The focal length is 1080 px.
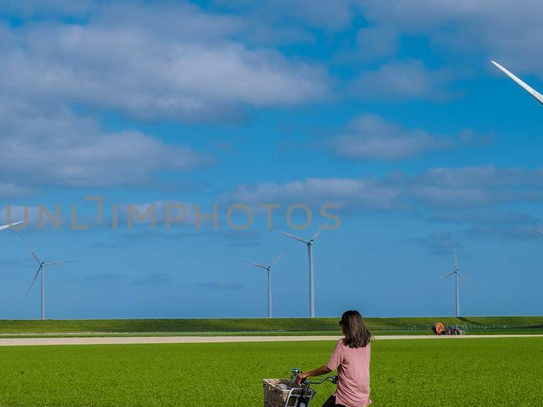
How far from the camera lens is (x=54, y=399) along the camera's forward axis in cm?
2900

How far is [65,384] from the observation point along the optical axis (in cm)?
3522

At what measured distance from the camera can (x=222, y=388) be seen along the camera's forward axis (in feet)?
110

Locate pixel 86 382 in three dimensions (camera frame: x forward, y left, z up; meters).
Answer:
(36.15, 6.23, -6.07)

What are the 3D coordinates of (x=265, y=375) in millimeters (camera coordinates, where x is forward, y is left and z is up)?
(40380, 227, -6404)

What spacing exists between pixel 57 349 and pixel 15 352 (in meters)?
4.52

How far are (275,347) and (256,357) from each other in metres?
15.5

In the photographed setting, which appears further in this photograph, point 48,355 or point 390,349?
point 390,349

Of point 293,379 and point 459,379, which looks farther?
point 459,379

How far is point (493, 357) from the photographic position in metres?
55.8

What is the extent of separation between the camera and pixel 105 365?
156 ft

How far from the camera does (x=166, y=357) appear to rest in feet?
183

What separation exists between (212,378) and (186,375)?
212 cm

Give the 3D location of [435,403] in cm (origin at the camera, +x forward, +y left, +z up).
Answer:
(2887, -426, -524)

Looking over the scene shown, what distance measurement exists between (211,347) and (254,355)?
1342cm

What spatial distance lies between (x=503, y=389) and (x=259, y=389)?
739 cm

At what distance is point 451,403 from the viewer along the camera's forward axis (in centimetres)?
2865

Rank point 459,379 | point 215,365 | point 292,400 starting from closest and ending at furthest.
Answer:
point 292,400 < point 459,379 < point 215,365

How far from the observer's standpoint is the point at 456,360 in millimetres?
52922

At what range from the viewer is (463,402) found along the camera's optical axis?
95.5 ft

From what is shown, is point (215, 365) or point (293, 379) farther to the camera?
point (215, 365)

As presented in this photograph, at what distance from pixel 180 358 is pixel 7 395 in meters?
24.7

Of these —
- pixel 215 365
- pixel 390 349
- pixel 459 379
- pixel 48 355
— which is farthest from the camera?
pixel 390 349
